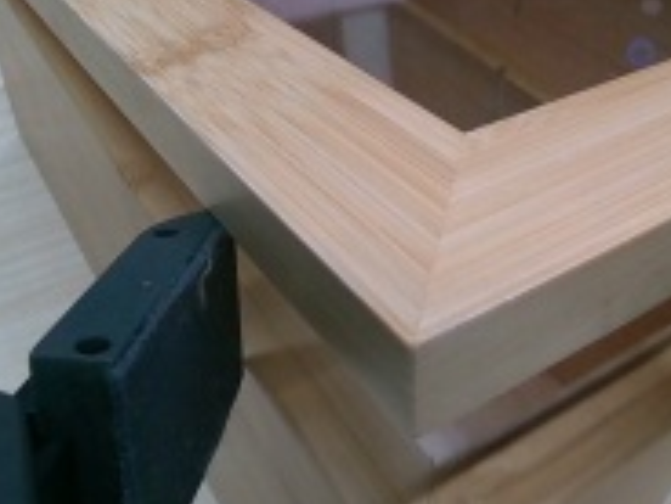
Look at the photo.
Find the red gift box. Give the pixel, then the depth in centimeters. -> I'd need a view that shows the red gift box, and this one doesn't.
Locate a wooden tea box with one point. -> (501, 151)
